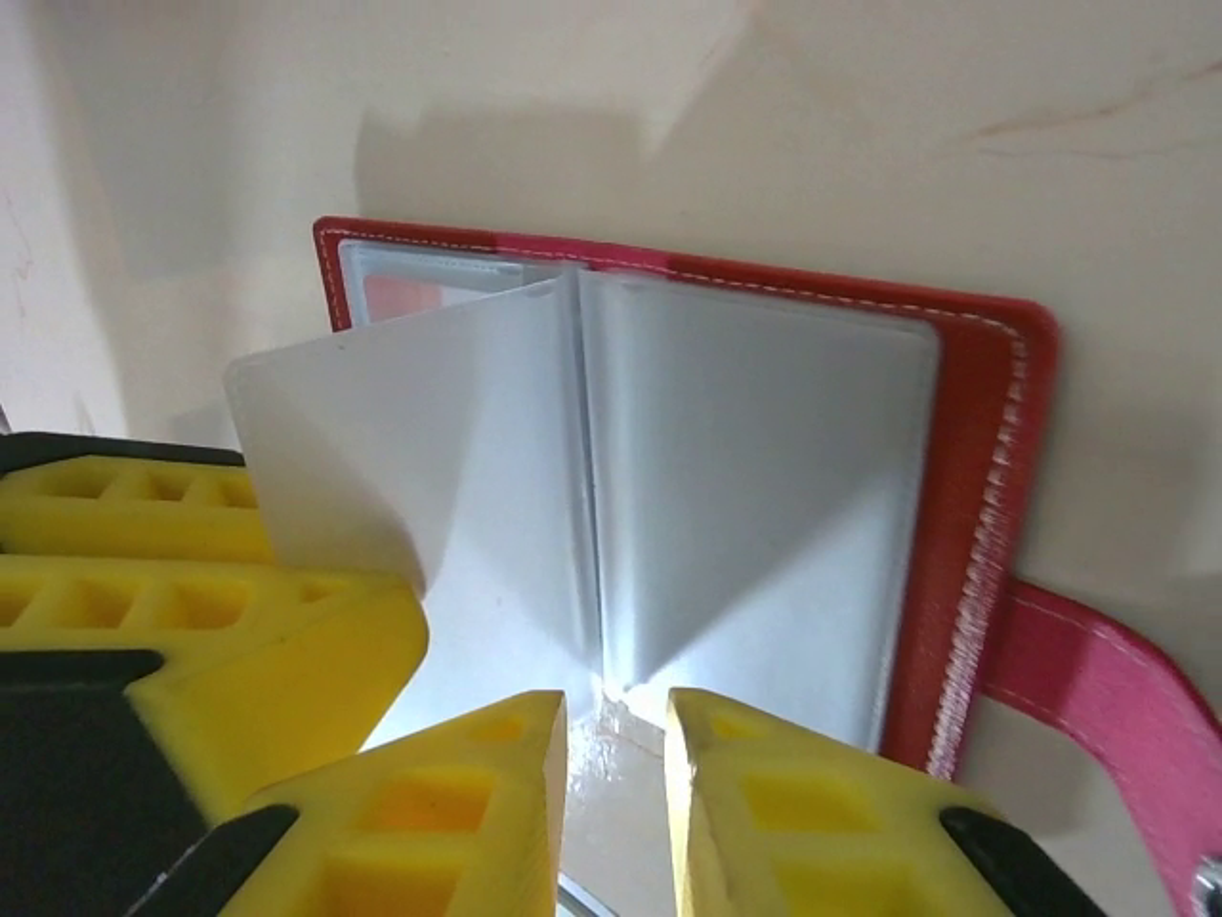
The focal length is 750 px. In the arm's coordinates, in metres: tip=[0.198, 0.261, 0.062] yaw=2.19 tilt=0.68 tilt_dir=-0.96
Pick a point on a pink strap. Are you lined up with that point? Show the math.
Pink strap: pixel (1066, 667)
Going straight down, the gripper lands at: (780, 573)
Error right in the image ≈ 0.042 m
Error up in the image ≈ 0.001 m
Image right, in the arm's axes = (cos(yaw), sin(yaw)) = (cos(2.19), sin(2.19)) = (-0.580, 0.814)
Image up, in the arm's axes = (-sin(yaw), cos(yaw)) = (-0.814, -0.580)
Move = error right × image right + error up × image up = 0.042 × (-0.580, 0.814) + 0.001 × (-0.814, -0.580) = (-0.025, 0.034) m
Target = tip + move = (0.198, 0.261) + (-0.025, 0.034) = (0.173, 0.295) m
Distance to move = √((-0.025)² + 0.034²) = 0.042 m
Lined up (within 0.02 m)? 0.042 ≥ 0.02, so no
